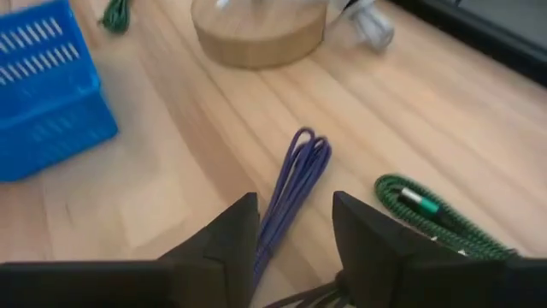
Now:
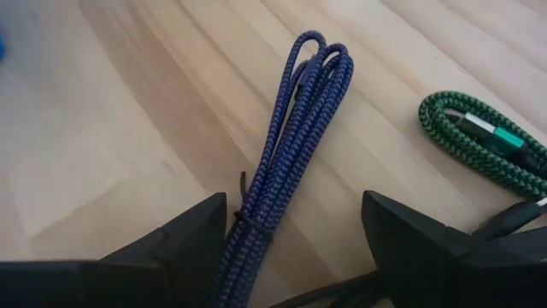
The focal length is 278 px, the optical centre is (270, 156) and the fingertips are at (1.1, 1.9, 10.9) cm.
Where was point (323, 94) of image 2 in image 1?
[313, 164]
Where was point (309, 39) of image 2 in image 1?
[305, 131]
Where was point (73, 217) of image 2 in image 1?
[158, 237]
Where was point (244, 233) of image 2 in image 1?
[257, 248]
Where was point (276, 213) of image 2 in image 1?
[280, 233]
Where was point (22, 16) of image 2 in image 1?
[128, 106]
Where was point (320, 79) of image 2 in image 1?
[311, 157]
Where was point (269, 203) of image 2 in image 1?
[275, 228]
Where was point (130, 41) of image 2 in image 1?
[194, 126]
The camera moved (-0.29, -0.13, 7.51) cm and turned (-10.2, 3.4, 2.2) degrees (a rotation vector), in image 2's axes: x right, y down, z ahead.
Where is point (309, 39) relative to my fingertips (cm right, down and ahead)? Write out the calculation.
In image 1: (305, 131)
Lens distortion: small
Without the rotation = (305, 131) rotated by (10.2, -3.4, -2.2) degrees = (287, 79)
Shift in y = 79 - 39 = 40 px
Pixels from centre = 79 - 156 = -77 px
Depth = (focal length · move down - pixels from centre · move ahead) / shift = (278 · (-0.13) - (-77) · 7.51) / 40 = (-36.14 - (-578.27)) / 40 = 542.13 / 40 = 13.6 cm
Right of the camera = (x - centre x) · depth / focal length = (309 - 270) · 13.6 / 278 = 1.9 cm
Down from the camera = (y - centre y) · depth / focal length = (39 - 156) · 13.6 / 278 = -5.7 cm
From the fingertips = (right, down, depth) - fingertips = (1.9, -5.7, 13.6) - (1.1, 1.9, 10.9) = (0.8, -7.6, 2.7) cm
Would closing now pinch that exact spot? no
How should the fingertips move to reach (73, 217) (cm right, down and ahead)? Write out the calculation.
In image 1: (158, 237)
Lens distortion: small
Without the rotation = (158, 237) rotated by (10.2, -3.4, -2.2) degrees = (145, 191)
Shift in x = 145 - 73 = 72 px
Pixels from centre = 145 - 270 = -125 px
Depth = (focal length · move right - pixels from centre · move ahead) / shift = (278 · (-0.29) - (-125) · 7.51) / 72 = (-80.62 - (-938.75)) / 72 = 858.13 / 72 = 11.9 cm
Right of the camera = (x - centre x) · depth / focal length = (73 - 270) · 11.9 / 278 = -8.4 cm
Down from the camera = (y - centre y) · depth / focal length = (217 - 156) · 11.9 / 278 = 2.6 cm
From the fingertips = (right, down, depth) - fingertips = (-8.4, 2.6, 11.9) - (1.1, 1.9, 10.9) = (-9.5, 0.7, 1.0) cm
Would closing now pinch that exact spot? no
